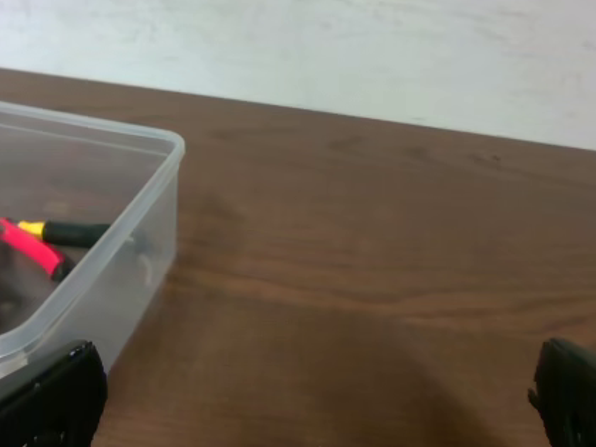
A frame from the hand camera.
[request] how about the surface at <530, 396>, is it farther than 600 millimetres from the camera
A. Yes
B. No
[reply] B.
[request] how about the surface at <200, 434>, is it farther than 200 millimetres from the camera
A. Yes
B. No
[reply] A.
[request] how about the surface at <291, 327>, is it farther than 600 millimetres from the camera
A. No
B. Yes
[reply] A.
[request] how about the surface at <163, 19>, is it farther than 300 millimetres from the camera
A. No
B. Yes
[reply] B.
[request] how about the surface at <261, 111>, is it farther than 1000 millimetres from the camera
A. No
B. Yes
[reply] A.
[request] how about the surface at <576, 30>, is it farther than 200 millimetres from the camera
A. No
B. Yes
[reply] B.
